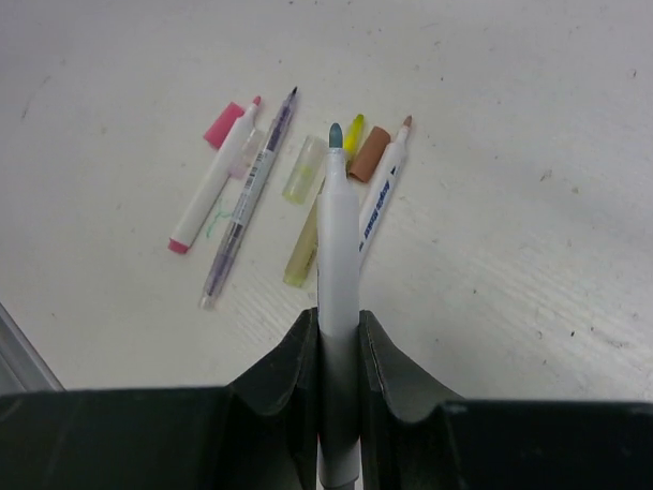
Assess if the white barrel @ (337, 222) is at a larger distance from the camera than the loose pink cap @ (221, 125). No.
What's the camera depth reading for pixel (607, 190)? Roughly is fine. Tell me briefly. Pixel (607, 190) has a depth from the camera of 193 mm.
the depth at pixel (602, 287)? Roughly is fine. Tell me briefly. The distance between the lens and pixel (602, 287) is 184 mm.
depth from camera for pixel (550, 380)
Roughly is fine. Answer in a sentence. Relative to the camera, pixel (550, 380) sits at a depth of 183 mm.
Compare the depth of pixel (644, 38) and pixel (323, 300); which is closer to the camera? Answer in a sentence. Comparing how far pixel (644, 38) and pixel (323, 300) are from the camera, the nearer is pixel (323, 300).
